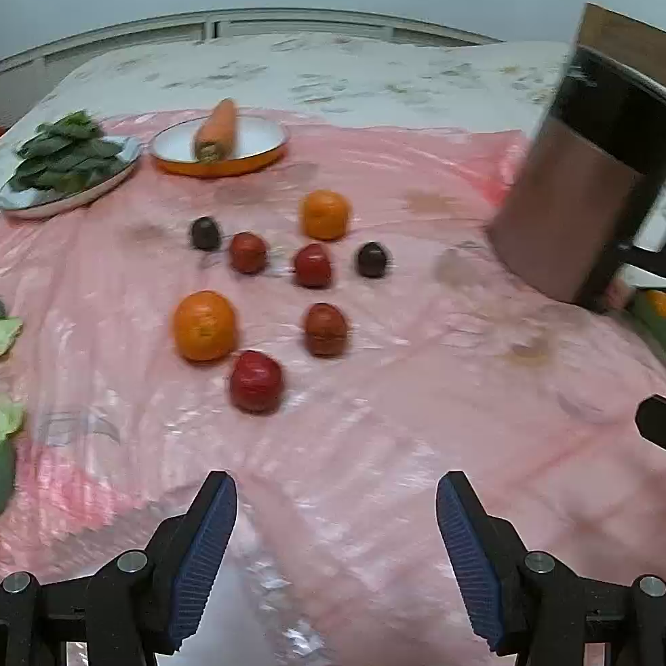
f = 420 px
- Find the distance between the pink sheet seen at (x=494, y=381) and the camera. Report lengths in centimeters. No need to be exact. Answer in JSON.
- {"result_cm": 26}
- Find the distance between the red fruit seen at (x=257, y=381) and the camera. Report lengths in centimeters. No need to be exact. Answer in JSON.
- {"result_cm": 23}
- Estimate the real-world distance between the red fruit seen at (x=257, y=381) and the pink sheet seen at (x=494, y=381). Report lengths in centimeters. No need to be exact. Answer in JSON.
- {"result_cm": 15}
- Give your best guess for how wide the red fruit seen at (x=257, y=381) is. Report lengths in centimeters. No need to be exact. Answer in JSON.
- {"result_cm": 3}
